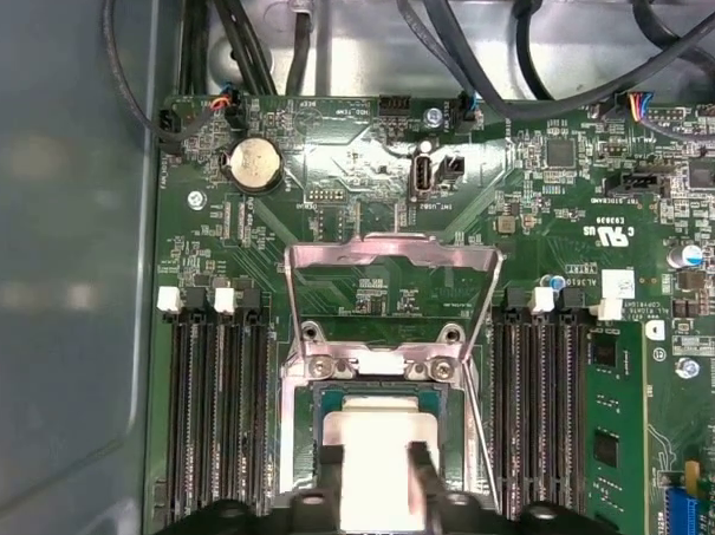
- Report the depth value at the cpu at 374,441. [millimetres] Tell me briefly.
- The depth of the cpu at 374,441 is 158 mm.
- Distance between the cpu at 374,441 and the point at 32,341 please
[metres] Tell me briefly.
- The distance separating the cpu at 374,441 and the point at 32,341 is roughly 0.106 m.
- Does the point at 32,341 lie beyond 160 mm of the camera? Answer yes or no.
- no
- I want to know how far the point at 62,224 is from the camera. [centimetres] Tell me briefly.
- In this image, the depth of the point at 62,224 is roughly 13.0 cm.
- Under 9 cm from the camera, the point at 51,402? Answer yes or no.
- no
